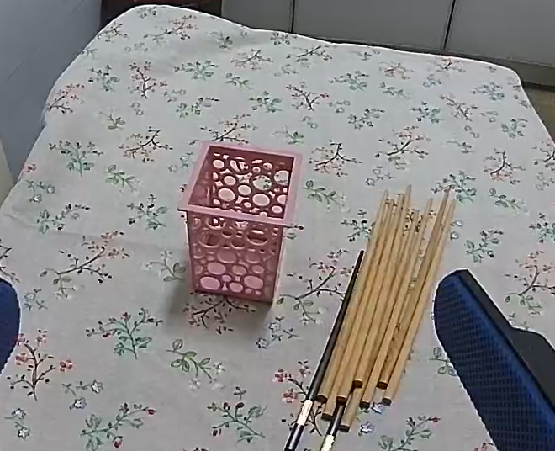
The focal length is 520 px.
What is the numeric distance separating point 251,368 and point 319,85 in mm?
389

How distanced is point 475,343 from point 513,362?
0.014m

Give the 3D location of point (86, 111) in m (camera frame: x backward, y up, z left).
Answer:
(-0.534, 0.122, 0.211)

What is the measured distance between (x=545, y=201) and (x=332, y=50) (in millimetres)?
360

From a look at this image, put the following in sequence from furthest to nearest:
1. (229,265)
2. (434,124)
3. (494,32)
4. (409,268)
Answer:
(494,32) → (434,124) → (409,268) → (229,265)

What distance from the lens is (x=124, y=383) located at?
0.351 metres

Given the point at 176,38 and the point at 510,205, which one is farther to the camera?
the point at 176,38

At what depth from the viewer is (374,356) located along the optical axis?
1.238 ft

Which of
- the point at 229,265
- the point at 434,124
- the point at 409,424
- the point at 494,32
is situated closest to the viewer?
the point at 409,424

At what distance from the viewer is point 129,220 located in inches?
18.05

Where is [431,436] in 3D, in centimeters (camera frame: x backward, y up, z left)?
(-33.7, -15.2, -11.0)

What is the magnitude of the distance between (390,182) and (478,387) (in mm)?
437

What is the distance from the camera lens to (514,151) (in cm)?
56.8

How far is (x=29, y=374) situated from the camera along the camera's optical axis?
340 mm

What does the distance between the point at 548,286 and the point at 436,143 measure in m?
0.216

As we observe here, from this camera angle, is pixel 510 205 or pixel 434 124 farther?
pixel 434 124

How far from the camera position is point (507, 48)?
1.208 meters

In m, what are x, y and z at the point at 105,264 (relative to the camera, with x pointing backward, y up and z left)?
(-0.424, -0.036, 0.144)

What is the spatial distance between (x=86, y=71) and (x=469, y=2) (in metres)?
0.969

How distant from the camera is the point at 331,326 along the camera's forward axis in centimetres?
40.3

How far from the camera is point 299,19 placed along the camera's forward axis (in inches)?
46.82

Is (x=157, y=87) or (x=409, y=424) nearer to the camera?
(x=409, y=424)

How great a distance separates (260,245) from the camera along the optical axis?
36.3 centimetres
